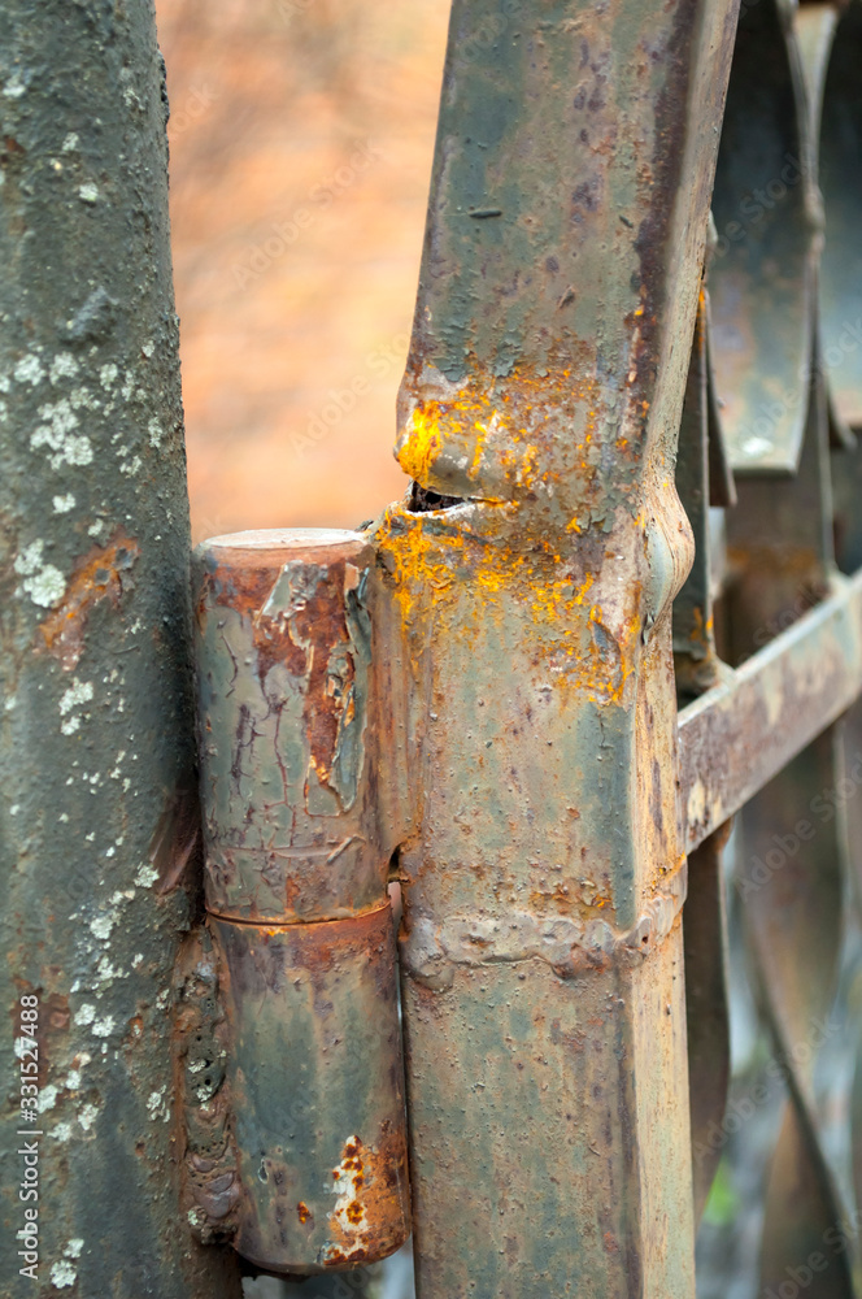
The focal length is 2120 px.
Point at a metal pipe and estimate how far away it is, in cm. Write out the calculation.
Position in the image: (301, 904)
Opposite edges: (291, 535), (307, 1273)
Apparent size = √((307 − 291)² + (1273 − 535)²) = 738 px
True size ≈ 12.0 cm
Depth = focal length × true size ÷ apparent size = 2120 × 12.0 ÷ 738 = 34.5 cm
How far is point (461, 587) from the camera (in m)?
0.347
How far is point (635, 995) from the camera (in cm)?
35.2
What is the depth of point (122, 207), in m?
0.329
